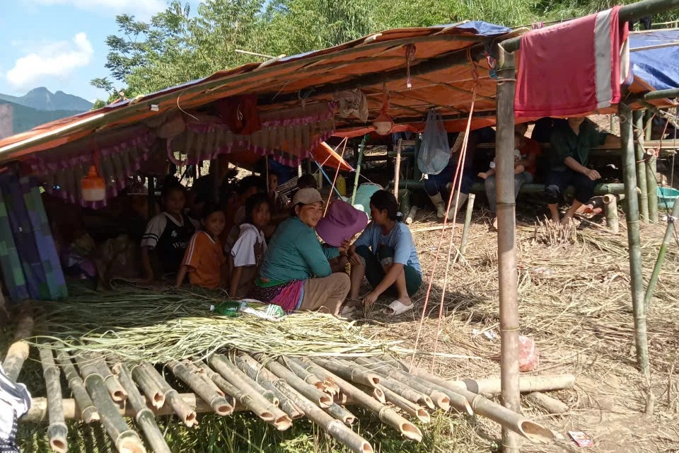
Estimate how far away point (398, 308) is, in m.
4.941
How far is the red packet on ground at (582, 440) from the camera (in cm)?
312.1
